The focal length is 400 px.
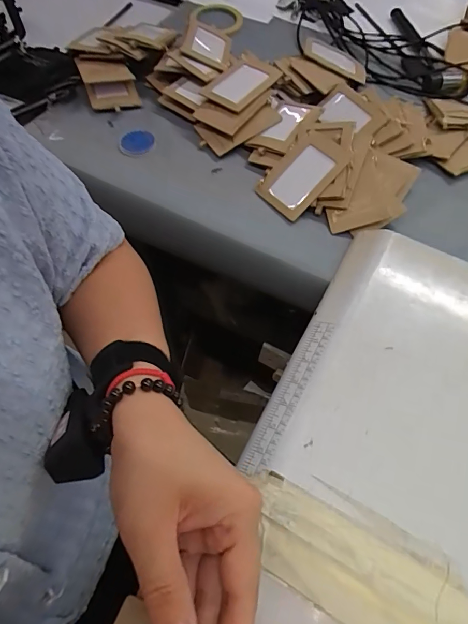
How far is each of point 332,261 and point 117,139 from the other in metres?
0.354

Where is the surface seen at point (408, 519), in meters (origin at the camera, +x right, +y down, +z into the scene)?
(0.145, 0.173, 0.337)

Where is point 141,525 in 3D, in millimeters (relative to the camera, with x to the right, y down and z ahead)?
(-45, 103, 195)

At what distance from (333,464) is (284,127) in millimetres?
447

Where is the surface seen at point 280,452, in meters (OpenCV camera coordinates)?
(0.042, 0.125, 0.359)

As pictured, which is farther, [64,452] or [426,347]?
[426,347]

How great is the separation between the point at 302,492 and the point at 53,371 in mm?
222

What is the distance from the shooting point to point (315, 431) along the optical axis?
0.366 m

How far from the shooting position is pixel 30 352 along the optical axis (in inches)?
10.25

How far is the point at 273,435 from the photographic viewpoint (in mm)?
373

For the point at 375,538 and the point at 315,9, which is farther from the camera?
the point at 315,9

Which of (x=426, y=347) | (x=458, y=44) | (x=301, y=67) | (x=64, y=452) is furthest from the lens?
(x=458, y=44)

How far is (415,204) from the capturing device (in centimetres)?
57.3

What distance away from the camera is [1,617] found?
0.288 metres

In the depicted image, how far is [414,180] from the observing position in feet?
1.820

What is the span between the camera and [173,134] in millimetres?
595

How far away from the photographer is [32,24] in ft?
2.717

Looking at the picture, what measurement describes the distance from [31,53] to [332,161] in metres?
0.558

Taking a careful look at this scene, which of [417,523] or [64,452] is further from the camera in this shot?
[417,523]

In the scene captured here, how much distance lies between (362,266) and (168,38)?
50.2 centimetres

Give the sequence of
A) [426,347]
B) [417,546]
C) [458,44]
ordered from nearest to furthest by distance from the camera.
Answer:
[417,546] < [426,347] < [458,44]

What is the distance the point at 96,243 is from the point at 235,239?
21.6 centimetres

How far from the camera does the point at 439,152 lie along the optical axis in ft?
1.899
